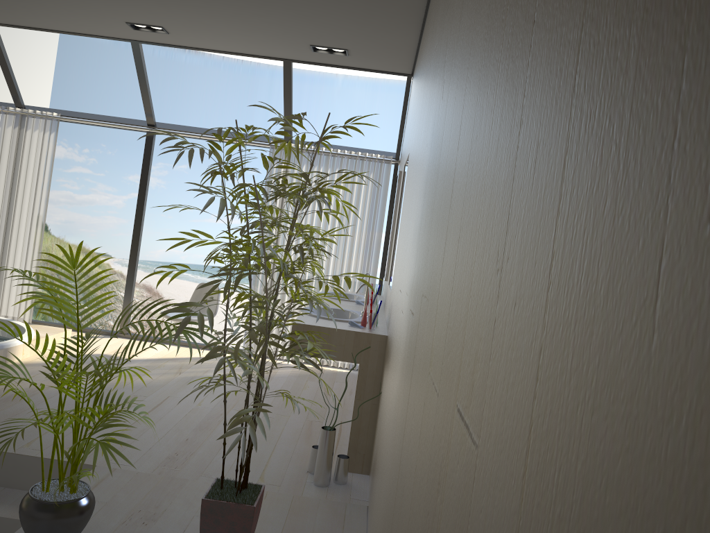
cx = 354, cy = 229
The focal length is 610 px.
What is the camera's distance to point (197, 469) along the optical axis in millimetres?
3153

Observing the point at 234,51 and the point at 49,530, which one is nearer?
the point at 49,530

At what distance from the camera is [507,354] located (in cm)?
58

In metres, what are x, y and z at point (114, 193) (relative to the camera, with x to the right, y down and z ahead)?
(-6.00, -0.91, 15.33)

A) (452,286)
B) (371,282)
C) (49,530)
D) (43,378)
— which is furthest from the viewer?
(371,282)

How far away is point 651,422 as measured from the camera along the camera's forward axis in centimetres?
28

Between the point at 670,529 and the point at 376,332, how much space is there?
324cm

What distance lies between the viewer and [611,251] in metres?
0.36

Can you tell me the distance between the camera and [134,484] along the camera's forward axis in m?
2.88

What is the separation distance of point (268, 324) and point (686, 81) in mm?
2141

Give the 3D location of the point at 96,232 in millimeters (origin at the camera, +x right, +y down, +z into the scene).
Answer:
(-6381, 79, 15165)

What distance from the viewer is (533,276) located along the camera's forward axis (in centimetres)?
52

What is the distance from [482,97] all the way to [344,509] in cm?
250

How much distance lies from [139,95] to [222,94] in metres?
2.06

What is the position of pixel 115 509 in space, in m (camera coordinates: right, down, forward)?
(-1.02, 1.20, 2.62)

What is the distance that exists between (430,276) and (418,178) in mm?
1079

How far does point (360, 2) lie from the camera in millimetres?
3857

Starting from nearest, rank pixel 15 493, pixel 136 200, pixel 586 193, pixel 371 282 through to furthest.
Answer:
pixel 586 193, pixel 15 493, pixel 371 282, pixel 136 200

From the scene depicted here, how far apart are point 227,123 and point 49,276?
1456 centimetres

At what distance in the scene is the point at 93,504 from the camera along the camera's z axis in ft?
7.60

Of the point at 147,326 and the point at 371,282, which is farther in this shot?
the point at 147,326

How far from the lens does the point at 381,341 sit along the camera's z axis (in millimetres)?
3388

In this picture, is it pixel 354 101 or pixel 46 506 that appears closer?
pixel 46 506
